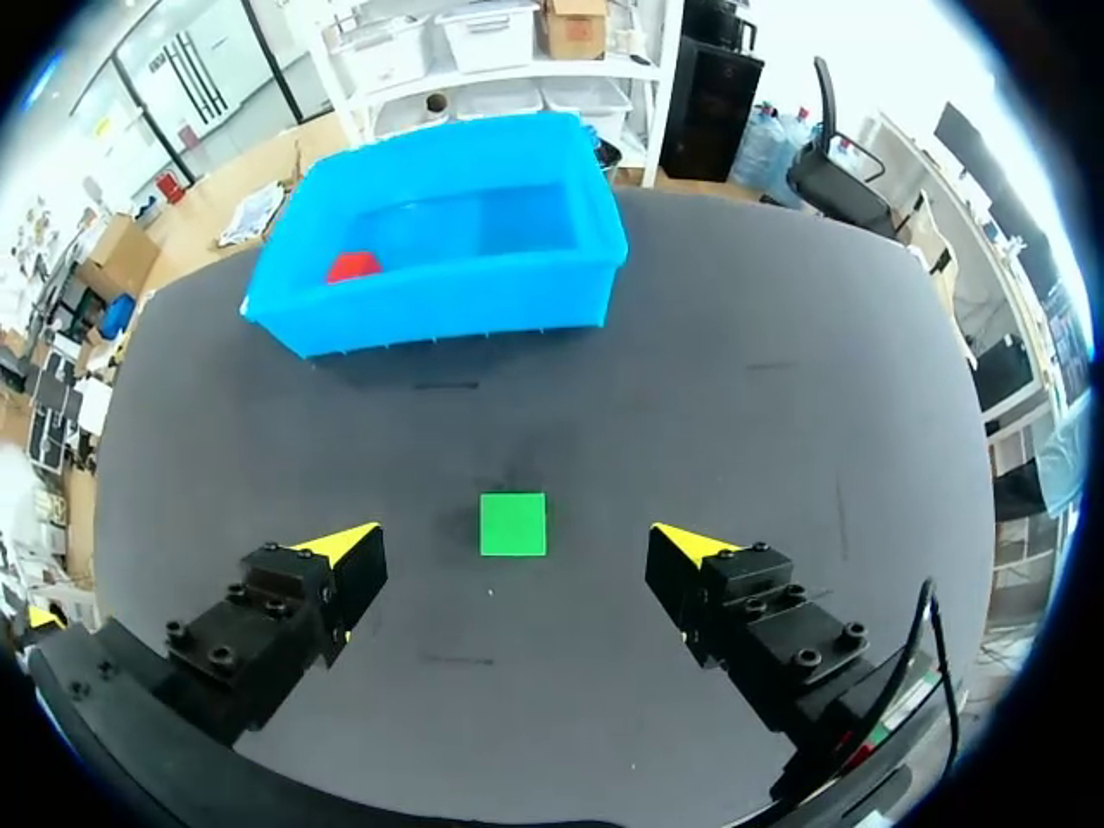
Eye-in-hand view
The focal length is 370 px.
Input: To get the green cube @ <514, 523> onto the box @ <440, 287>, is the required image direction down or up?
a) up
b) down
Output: a) up
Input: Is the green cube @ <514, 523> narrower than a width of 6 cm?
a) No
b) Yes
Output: b) Yes
